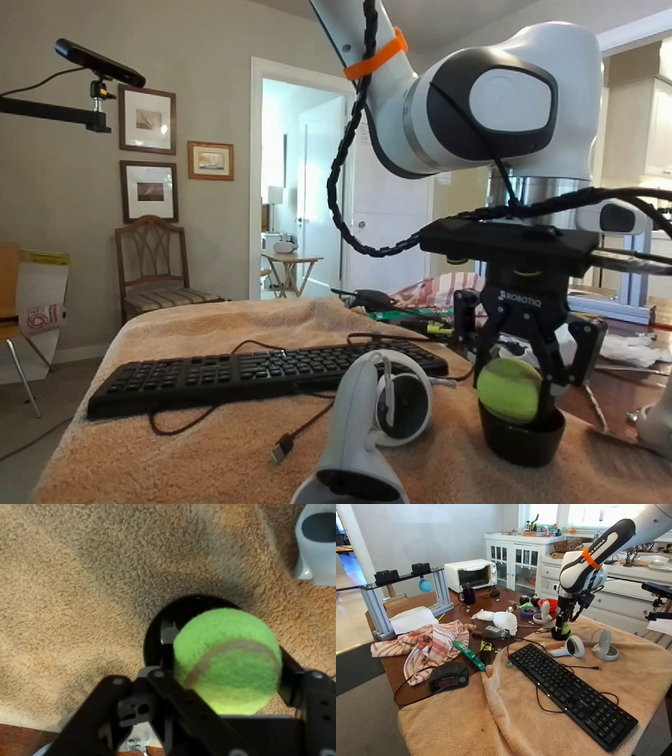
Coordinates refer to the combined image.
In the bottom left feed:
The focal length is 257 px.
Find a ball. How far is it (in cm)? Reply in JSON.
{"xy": [227, 662], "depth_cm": 13.0}
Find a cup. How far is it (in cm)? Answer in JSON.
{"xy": [188, 607], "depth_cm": 17.5}
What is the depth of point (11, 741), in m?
0.24
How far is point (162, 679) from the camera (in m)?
0.12
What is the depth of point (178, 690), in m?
0.10
